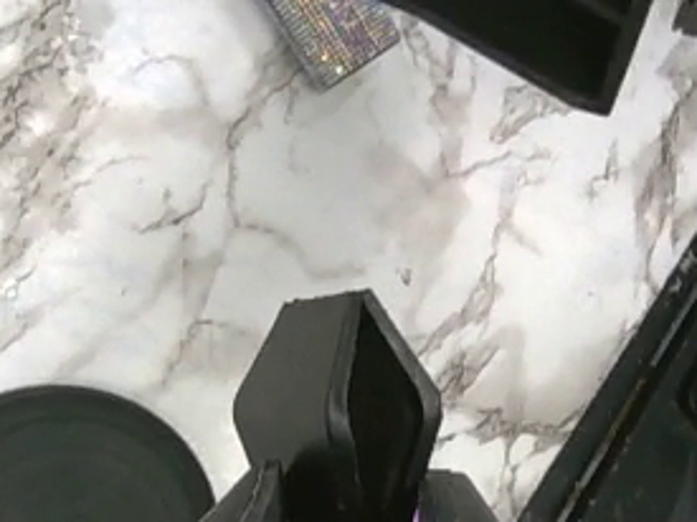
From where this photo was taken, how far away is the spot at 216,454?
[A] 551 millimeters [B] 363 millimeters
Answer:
[B] 363 millimeters
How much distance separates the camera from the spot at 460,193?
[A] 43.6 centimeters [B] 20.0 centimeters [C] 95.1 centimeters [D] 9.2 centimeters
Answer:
[A] 43.6 centimeters
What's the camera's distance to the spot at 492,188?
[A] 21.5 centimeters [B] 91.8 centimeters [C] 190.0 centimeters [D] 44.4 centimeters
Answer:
[D] 44.4 centimeters
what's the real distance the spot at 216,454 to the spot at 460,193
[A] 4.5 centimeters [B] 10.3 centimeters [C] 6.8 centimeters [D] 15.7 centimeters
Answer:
[D] 15.7 centimeters
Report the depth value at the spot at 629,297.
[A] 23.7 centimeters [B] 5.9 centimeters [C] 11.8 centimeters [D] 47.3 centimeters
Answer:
[D] 47.3 centimeters
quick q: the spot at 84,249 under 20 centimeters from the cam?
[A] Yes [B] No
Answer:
[B] No
